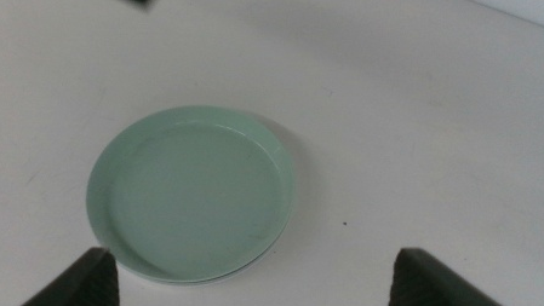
Q: What's the fingertip-to-target distance if the target is the mint green bowl at (192, 183)? A rough figure will do.
A: 15 inches.
